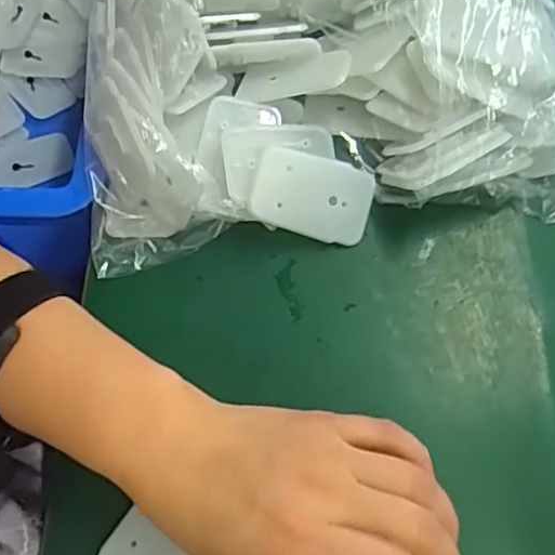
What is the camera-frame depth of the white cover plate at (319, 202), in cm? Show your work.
Edge pixels: (253, 179), (369, 212)
Actual size across the view ≈ 6.7 cm
Size in pixels = √((369 - 253)² + (212 - 179)²) = 121 px
Focal length ≈ 630 px
Distance = focal length × actual size / size in pixels = 630 × 6.7 / 121 = 34.9 cm
